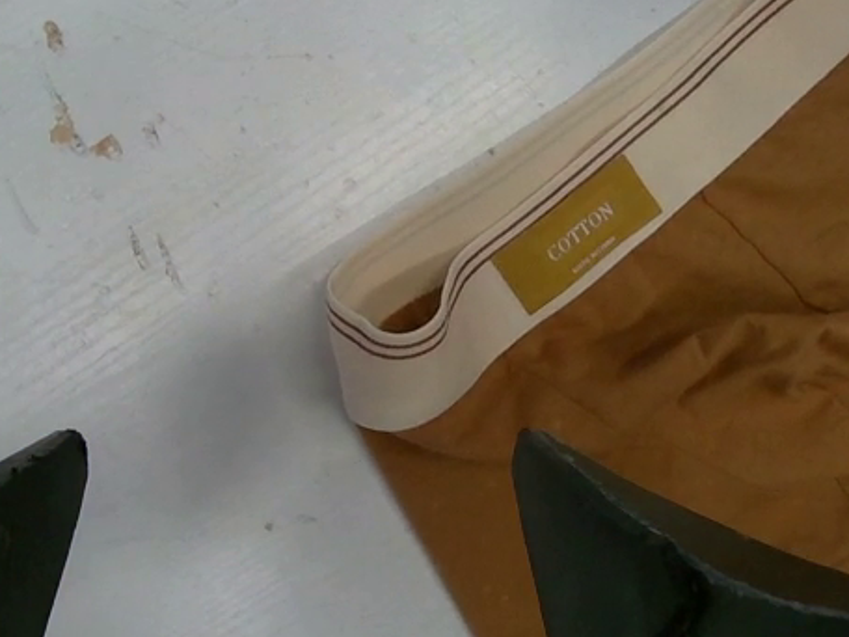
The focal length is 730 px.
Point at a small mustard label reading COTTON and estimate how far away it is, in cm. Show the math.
Location: (581, 233)
Endpoints: (510, 287), (642, 181)
Span in the image = √((642 − 510)² + (287 − 181)²) = 169 px
Real span ≈ 5.7 cm
Distance from the camera = focal length × real span / span in the image = 730 × 5.7 / 169 = 24.6 cm
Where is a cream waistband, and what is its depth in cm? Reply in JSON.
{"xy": [702, 90], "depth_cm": 24.4}
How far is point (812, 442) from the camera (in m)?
0.250
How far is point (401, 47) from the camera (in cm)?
23.4
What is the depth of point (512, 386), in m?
0.238
